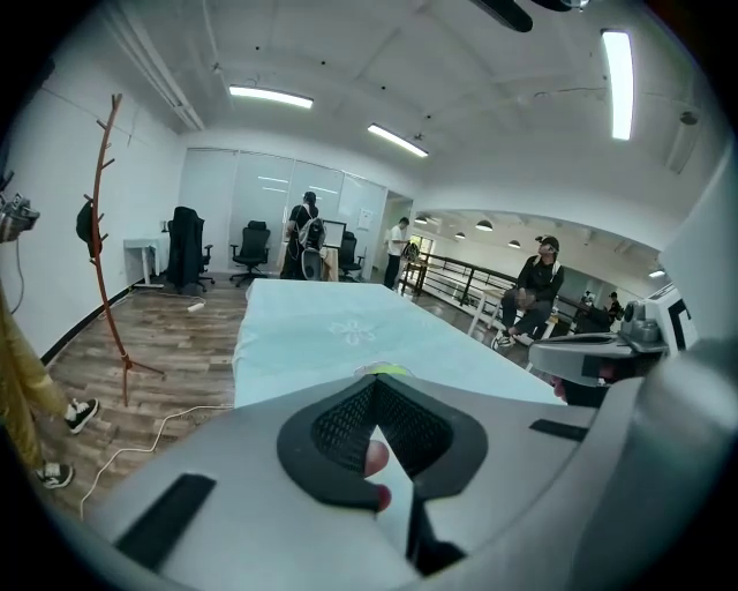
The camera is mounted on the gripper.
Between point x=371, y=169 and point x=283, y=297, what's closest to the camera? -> Point x=283, y=297
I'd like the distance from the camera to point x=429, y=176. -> ~12.4 feet
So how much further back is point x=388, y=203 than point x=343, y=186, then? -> ~3.8 feet
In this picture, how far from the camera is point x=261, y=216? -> ~8.9 feet
